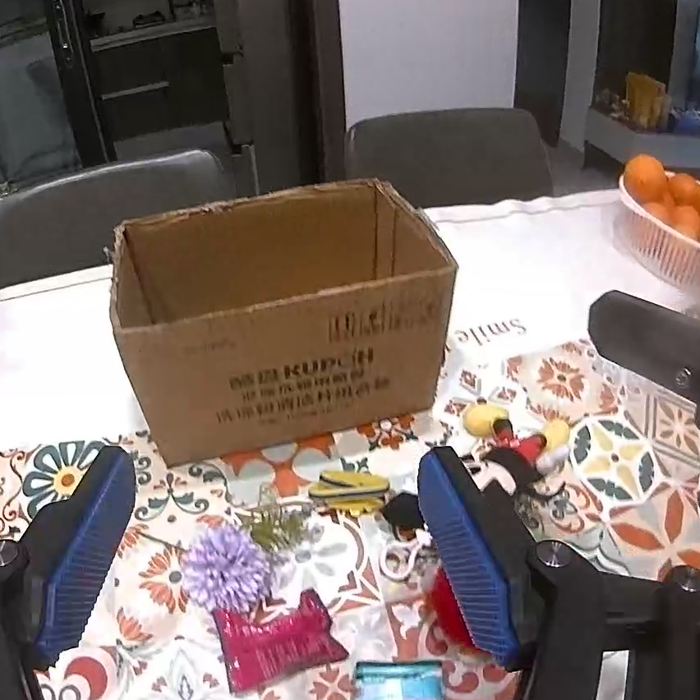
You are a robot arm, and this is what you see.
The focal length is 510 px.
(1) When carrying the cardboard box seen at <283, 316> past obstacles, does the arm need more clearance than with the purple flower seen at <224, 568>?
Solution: Yes
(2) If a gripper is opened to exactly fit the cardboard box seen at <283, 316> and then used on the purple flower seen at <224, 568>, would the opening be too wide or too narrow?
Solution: Too wide
